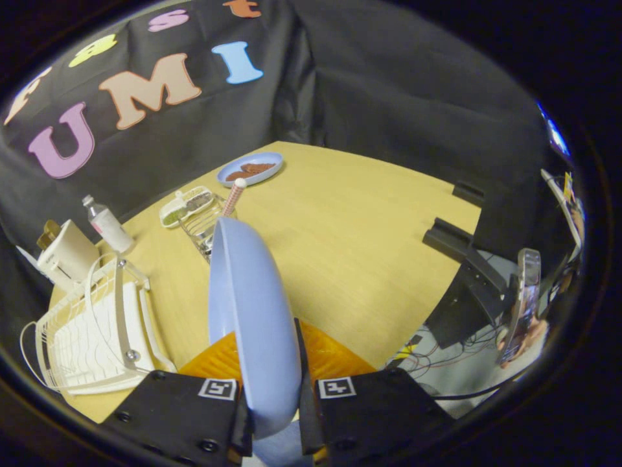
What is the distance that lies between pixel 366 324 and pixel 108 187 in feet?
3.213

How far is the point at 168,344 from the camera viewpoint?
0.704ft

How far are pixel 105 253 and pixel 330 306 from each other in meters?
0.655

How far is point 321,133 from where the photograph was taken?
3.385 feet

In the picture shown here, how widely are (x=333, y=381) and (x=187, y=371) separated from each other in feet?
0.210

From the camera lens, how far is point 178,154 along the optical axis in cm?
68.1

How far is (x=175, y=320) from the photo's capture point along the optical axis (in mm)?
249

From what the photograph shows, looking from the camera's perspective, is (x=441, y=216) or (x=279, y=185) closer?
(x=441, y=216)

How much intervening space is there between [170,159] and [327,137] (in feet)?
2.634

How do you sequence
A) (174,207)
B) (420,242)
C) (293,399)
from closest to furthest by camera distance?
(293,399) → (420,242) → (174,207)

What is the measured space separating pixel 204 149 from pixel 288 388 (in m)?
0.931

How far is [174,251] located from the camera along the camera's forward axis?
377mm

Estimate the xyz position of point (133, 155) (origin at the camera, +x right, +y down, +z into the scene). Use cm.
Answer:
(-66.8, -36.5, 55.2)

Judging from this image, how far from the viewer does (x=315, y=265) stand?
0.994 ft

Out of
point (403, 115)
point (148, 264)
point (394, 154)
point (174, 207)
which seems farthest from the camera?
point (394, 154)

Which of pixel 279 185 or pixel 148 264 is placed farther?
pixel 279 185

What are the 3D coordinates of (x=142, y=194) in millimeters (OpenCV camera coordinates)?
(-684, -197, 663)

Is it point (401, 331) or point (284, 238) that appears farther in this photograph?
point (284, 238)

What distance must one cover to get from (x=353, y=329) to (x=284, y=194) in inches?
14.59

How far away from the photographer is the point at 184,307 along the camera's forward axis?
26.8 cm

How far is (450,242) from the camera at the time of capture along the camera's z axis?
0.852 feet

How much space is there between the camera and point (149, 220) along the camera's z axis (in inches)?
20.25

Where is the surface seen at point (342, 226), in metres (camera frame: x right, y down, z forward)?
(0.054, -0.014, 0.363)
